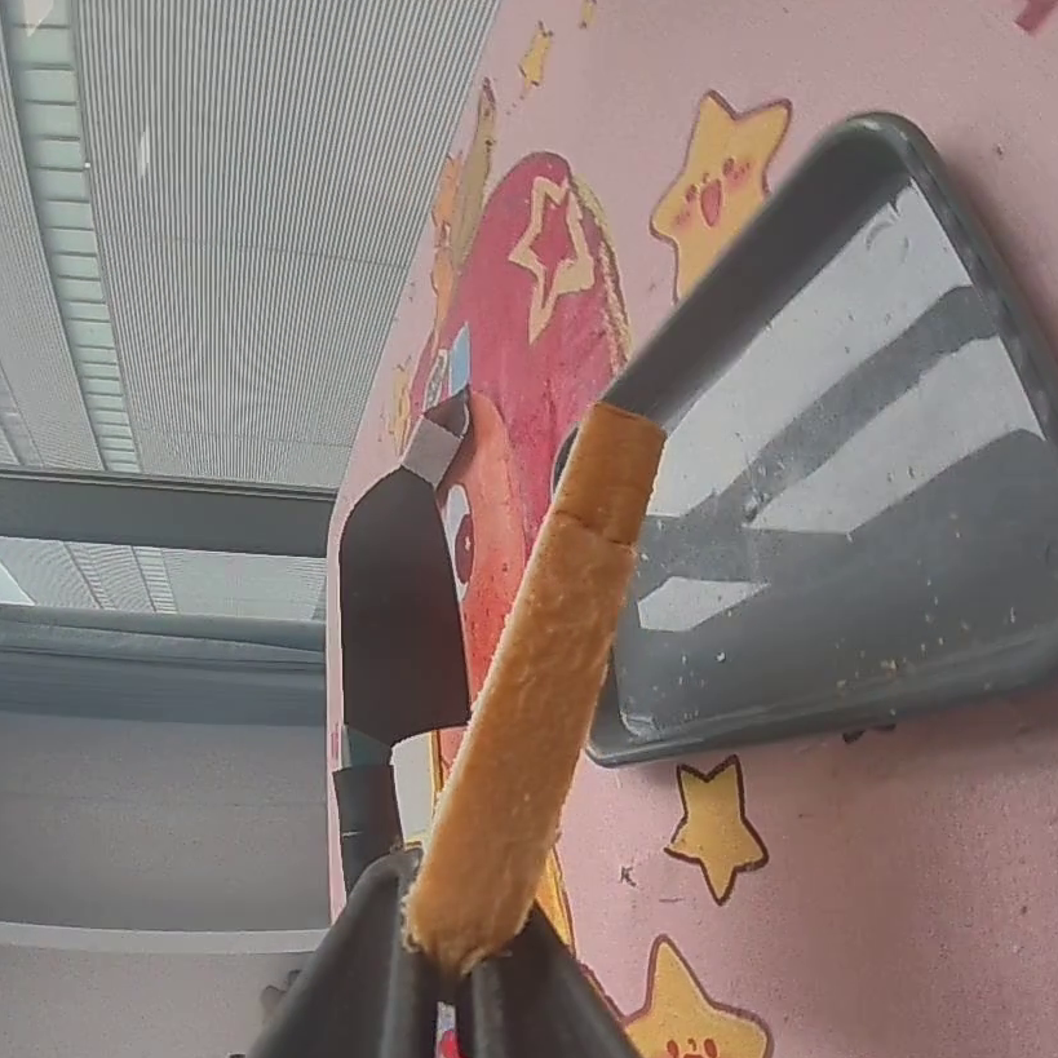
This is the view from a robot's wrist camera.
> Can you estimate how wide the bread actually is? I need it in inches.
Something like 0.5 inches.
> The bread — depth? I need it in inches.
I'd estimate 2.6 inches.
